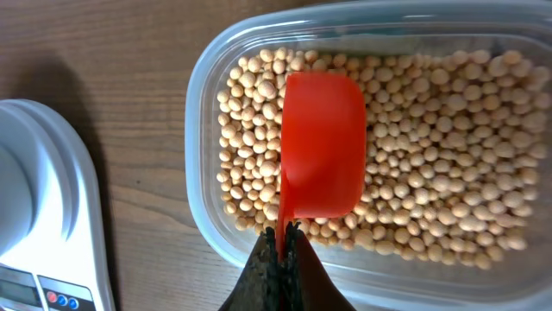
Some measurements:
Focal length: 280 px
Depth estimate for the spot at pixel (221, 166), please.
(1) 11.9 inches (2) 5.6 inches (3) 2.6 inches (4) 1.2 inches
2
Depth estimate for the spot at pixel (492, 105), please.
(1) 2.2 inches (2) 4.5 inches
2
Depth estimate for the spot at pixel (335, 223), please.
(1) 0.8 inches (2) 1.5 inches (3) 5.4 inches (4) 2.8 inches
3
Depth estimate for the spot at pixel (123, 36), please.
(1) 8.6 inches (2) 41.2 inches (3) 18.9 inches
1
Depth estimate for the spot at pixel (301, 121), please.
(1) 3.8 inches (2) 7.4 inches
1
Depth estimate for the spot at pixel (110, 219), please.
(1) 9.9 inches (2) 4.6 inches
1
